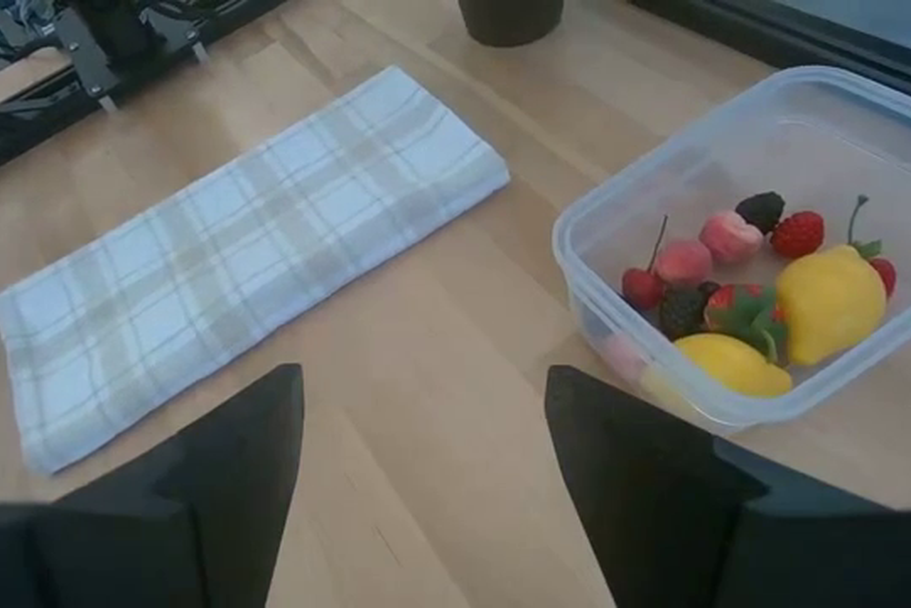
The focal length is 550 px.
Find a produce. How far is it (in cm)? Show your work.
Pixel: (731, 237)
Opposite edges: (710, 217), (749, 257)
Size in pixels = sqrt((749 - 710)^2 + (257 - 217)^2) = 56 px
Actual size: about 3.0 cm
Distance = focal length * actual size / size in pixels = 550 * 3.0 / 56 = 29.5 cm
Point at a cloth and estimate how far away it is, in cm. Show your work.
Pixel: (150, 306)
Opposite edges: (14, 393), (449, 112)
Size in pixels = sqrt((449 - 14)^2 + (393 - 112)^2) = 518 px
Actual size: about 35.7 cm
Distance = focal length * actual size / size in pixels = 550 * 35.7 / 518 = 37.9 cm
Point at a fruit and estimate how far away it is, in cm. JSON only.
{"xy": [798, 233], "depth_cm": 29.2}
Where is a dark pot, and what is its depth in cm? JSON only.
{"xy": [503, 26], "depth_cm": 45.2}
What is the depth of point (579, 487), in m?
0.09
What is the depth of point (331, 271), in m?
0.36
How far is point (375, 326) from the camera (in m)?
0.35
